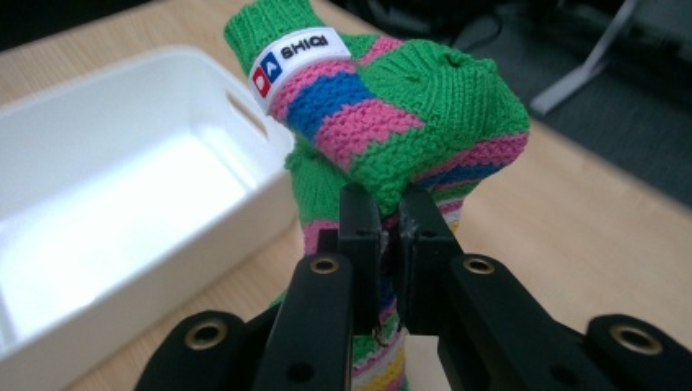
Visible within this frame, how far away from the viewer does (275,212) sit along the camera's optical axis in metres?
0.286

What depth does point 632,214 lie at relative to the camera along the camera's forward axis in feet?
1.139

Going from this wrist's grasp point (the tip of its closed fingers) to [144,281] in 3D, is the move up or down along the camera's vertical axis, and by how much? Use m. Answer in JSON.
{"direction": "down", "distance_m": 0.048}

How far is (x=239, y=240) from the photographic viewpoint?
27.4 cm

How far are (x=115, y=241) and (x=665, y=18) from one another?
156.7 centimetres

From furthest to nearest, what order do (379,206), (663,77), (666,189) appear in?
(663,77) → (666,189) → (379,206)

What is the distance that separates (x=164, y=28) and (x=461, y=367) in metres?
0.615

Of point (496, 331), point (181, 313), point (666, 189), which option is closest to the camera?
point (496, 331)

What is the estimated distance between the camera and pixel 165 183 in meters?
0.360

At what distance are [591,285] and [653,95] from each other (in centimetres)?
166.0

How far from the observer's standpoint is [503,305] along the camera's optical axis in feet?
0.195

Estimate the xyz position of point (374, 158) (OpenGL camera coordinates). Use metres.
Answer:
(0.008, 0.009, -0.093)

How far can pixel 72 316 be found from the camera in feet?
0.663

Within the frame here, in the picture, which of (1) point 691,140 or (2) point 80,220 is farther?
(1) point 691,140

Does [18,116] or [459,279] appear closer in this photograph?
[459,279]

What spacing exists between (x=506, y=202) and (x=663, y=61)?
1.789 meters

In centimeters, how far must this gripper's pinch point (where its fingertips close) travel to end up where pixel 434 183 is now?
2.4

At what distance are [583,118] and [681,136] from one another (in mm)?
348

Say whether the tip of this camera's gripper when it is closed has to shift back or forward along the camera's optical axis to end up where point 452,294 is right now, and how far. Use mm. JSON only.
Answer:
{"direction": "back", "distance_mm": 43}

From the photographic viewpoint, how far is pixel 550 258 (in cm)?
32.0

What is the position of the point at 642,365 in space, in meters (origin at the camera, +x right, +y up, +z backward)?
(0.042, -0.024, -0.050)

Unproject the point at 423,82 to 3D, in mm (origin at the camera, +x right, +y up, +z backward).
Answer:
(23, 33, -104)

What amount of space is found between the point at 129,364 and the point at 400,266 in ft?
0.903

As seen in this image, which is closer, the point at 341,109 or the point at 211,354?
the point at 211,354

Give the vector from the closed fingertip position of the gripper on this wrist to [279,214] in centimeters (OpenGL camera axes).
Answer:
(-6.3, -0.9, -18.2)

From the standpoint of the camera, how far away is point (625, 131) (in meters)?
1.357

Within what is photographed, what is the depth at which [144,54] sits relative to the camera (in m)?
0.491
